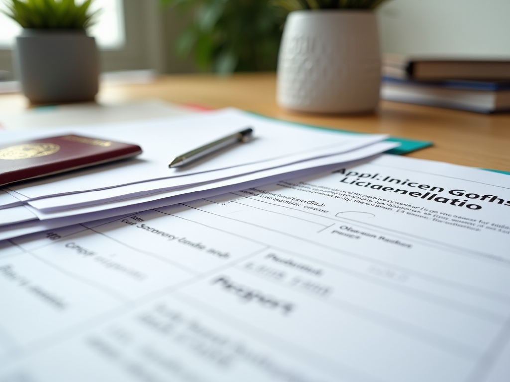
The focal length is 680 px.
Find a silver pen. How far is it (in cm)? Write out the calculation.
Position in the image: (211, 147)
Edges: (168, 165), (252, 131)
Apparent size = sqrt((252 - 168)^2 + (165 - 131)^2) = 91 px
Real size: about 9.2 cm
Depth = focal length * real size / apparent size = 680 * 9.2 / 91 = 68.7 cm
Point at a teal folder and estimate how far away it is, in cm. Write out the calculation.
Position in the image: (398, 151)
Edges: (248, 111), (431, 145)
Apparent size = sqrt((431 - 248)^2 + (145 - 111)^2) = 186 px
Real size: about 20.6 cm
Depth = focal length * real size / apparent size = 680 * 20.6 / 186 = 75.3 cm
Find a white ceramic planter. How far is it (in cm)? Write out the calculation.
Position in the image: (329, 62)
Edges: (300, 111), (360, 11)
Apparent size = sqrt((360 - 300)^2 + (111 - 11)^2) = 117 px
Real size: about 15.5 cm
Depth = focal length * real size / apparent size = 680 * 15.5 / 117 = 90.1 cm
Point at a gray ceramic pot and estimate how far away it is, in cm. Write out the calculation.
Position in the image: (58, 65)
Edges: (17, 47), (97, 83)
Apparent size = sqrt((97 - 17)^2 + (83 - 47)^2) = 88 px
Real size: about 13.1 cm
Depth = focal length * real size / apparent size = 680 * 13.1 / 88 = 101.2 cm
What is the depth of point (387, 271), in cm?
50.8
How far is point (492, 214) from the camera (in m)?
0.577
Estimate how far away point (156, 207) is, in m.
0.594
